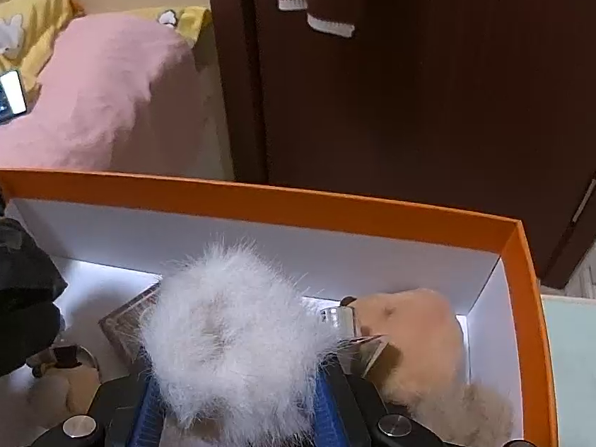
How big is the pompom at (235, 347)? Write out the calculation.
Physical span: about 4.9 cm
Edges: (205, 436), (266, 261)
Span in the image = sqrt((266 - 205)^2 + (436 - 261)^2) = 185 px
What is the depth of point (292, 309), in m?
0.11
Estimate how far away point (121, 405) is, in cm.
8.4
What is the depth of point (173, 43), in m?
0.66
